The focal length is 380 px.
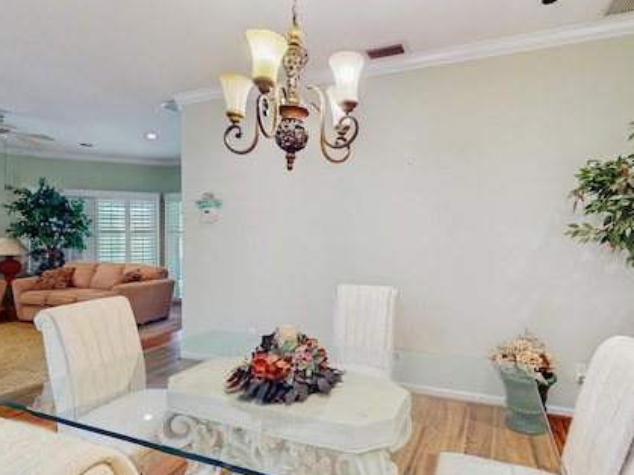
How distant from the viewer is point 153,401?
1900 millimetres

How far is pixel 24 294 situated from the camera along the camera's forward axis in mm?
6025

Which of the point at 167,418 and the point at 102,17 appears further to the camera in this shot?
the point at 102,17

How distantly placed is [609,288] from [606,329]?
282 mm

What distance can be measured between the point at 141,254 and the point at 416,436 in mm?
7228

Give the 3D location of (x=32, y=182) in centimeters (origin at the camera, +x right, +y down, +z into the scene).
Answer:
(-490, -98, 726)

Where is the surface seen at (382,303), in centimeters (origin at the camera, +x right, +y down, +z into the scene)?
(45, 44, 254)

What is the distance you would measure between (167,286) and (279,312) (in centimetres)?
337

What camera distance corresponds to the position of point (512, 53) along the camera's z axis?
8.78 ft

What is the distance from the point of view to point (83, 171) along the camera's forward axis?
24.8ft

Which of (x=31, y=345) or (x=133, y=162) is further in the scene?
(x=133, y=162)

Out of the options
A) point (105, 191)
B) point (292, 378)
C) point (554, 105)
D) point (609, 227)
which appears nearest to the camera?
point (292, 378)

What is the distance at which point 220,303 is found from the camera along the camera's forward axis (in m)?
3.89

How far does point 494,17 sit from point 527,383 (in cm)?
226

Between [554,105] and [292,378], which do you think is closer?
[292,378]

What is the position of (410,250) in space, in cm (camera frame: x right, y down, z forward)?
(77, 10, 302)

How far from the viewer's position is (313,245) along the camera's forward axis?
341cm

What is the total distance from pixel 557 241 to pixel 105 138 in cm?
619

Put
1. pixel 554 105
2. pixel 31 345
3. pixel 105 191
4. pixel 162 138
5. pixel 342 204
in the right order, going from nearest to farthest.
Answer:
pixel 554 105 < pixel 342 204 < pixel 31 345 < pixel 162 138 < pixel 105 191

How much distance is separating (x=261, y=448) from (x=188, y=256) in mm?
2904

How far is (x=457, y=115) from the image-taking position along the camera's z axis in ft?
9.40

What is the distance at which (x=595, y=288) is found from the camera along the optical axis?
246 centimetres

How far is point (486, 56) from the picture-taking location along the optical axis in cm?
275
